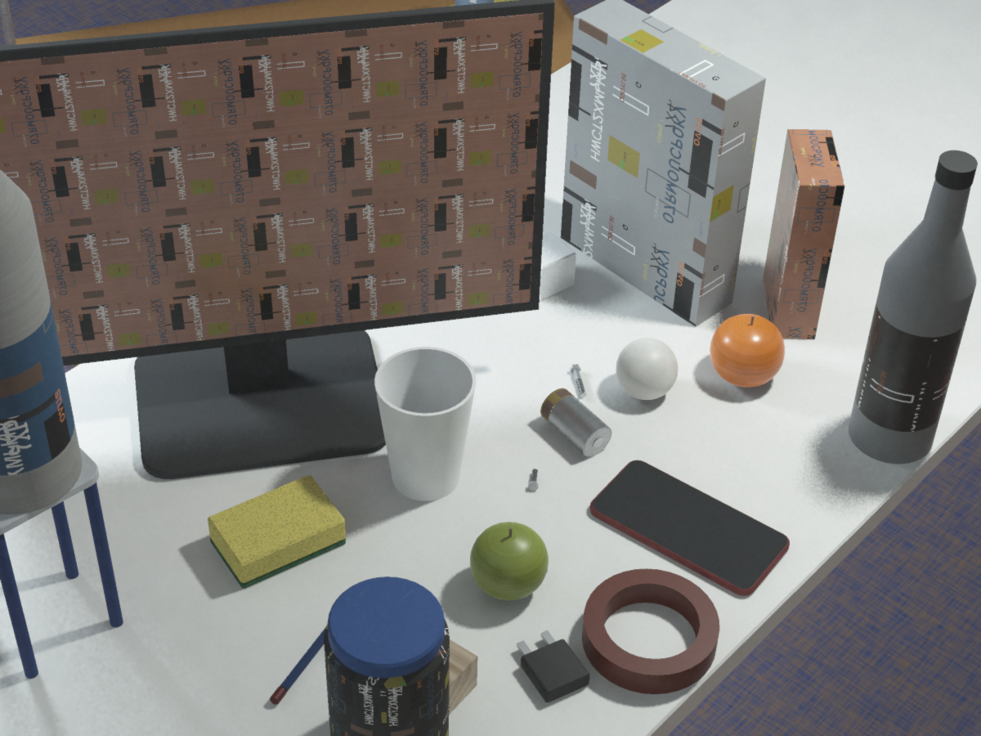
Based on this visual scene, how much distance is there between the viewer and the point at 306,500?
1449mm

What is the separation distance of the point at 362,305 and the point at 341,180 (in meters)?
0.138

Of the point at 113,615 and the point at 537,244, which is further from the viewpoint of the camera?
the point at 537,244

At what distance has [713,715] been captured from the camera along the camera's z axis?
224.7cm

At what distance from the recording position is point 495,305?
1553mm

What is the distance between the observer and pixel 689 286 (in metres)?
1.646

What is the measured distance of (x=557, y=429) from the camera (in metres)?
1.547

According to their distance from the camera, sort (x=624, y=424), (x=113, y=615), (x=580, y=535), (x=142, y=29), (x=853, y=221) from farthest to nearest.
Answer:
(x=142, y=29), (x=853, y=221), (x=624, y=424), (x=580, y=535), (x=113, y=615)

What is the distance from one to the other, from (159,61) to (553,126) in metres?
0.676

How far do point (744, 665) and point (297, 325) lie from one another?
103.1cm

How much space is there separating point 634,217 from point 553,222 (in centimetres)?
14.5

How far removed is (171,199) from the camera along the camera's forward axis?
140.5 cm

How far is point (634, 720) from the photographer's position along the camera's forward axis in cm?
132.9

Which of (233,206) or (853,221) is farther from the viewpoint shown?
(853,221)

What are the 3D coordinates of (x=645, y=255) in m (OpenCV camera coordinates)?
(0.150, -0.108, 1.675)

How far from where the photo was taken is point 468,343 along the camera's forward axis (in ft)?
5.395

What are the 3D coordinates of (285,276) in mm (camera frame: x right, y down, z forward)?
(-175, -78, 1482)
